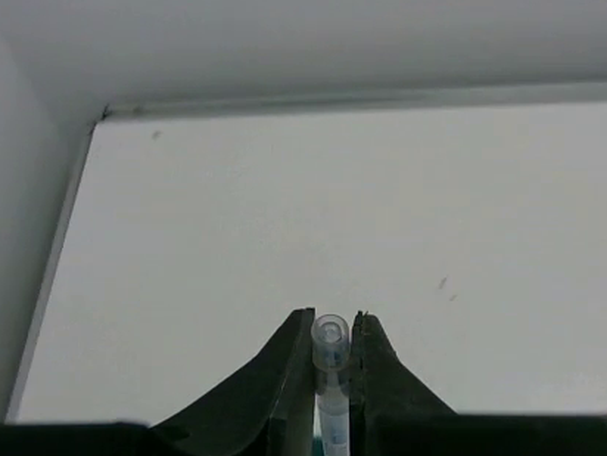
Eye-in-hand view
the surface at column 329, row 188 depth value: 57.0 centimetres.
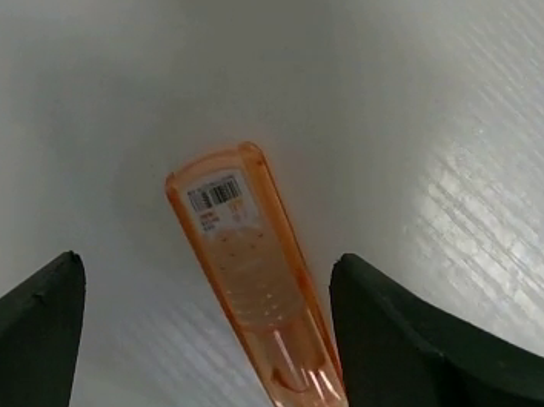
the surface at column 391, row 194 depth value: 16.1 centimetres.
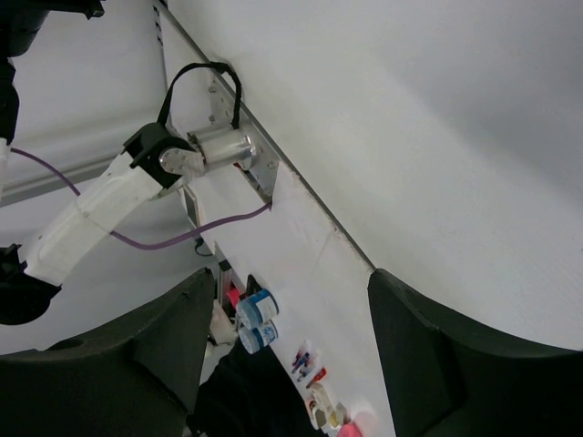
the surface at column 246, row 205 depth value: 67.8 centimetres.
